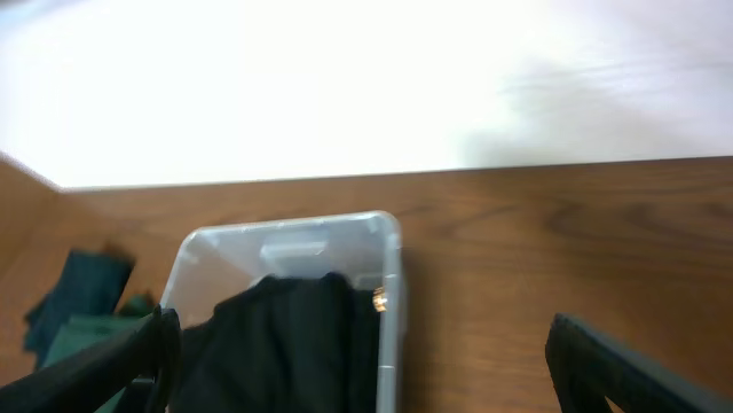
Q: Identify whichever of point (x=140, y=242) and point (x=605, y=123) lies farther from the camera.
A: point (x=140, y=242)
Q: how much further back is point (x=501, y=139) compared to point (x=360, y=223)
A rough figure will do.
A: roughly 8 cm
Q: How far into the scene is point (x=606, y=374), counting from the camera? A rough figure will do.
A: roughly 7 cm
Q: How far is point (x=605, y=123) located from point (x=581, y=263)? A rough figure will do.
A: roughly 17 cm
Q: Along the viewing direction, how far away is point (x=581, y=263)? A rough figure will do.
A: roughly 43 cm
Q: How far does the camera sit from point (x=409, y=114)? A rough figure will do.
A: roughly 47 cm
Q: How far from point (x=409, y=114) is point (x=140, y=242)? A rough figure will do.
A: roughly 55 cm
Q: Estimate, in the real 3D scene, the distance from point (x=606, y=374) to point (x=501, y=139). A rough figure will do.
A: roughly 44 cm
